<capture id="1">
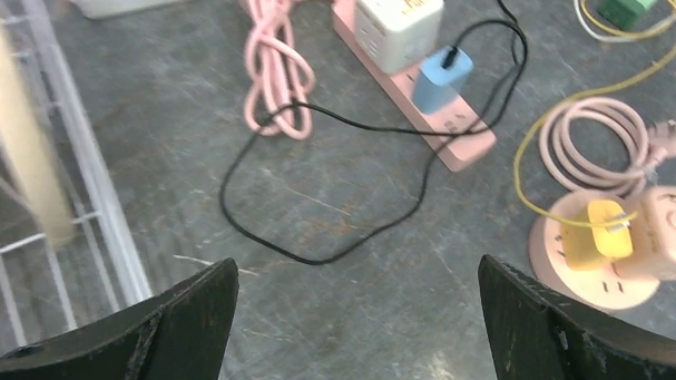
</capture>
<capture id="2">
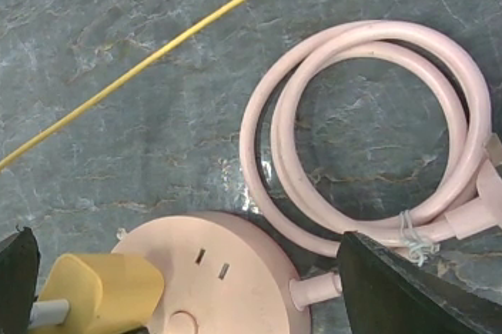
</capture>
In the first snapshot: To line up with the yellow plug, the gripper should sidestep right.
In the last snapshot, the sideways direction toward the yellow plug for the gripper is left.
